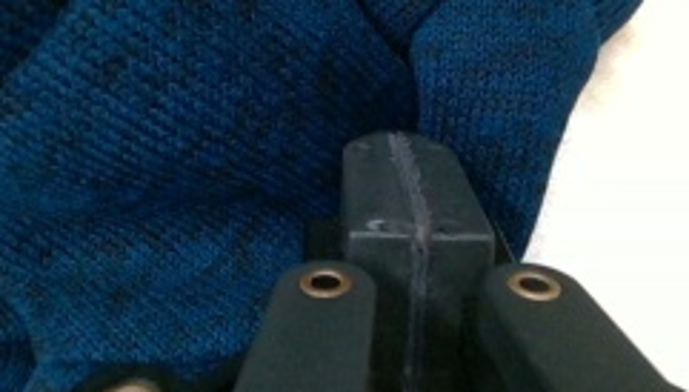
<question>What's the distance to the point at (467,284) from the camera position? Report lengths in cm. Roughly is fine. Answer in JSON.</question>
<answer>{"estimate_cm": 8}</answer>
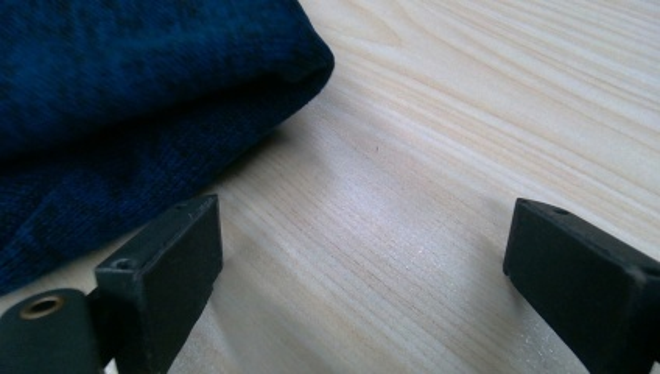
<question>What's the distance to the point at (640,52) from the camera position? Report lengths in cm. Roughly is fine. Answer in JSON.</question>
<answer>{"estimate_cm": 14}</answer>
